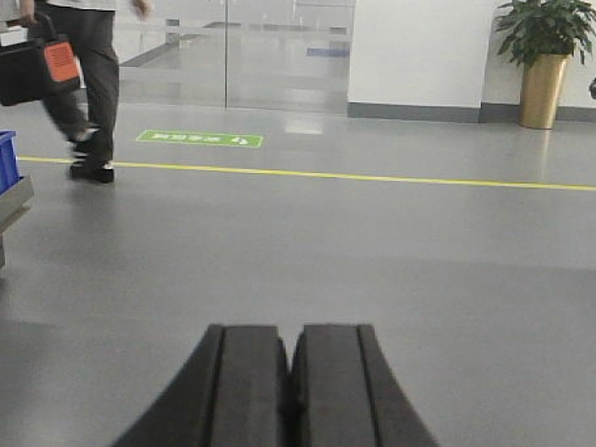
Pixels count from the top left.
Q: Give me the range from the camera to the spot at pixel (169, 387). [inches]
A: About 3.9 in
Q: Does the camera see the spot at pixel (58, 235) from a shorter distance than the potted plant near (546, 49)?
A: Yes
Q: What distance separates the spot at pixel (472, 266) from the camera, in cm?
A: About 233.0 cm
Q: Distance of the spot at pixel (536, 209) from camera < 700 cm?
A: Yes
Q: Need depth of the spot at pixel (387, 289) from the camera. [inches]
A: About 84.5 in
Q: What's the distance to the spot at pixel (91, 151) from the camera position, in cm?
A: About 290.3 cm
